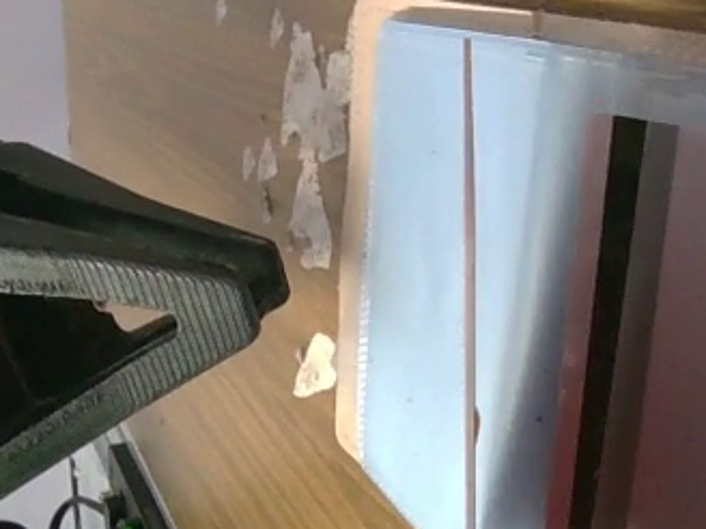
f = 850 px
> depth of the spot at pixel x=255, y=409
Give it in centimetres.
about 28.6 centimetres
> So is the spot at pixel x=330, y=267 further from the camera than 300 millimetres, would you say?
no
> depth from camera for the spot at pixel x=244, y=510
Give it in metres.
about 0.307 metres
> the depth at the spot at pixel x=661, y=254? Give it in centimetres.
about 9.9 centimetres
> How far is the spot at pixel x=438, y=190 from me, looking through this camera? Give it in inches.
about 5.7 inches
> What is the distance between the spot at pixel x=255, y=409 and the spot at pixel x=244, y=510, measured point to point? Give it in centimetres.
about 4.6 centimetres
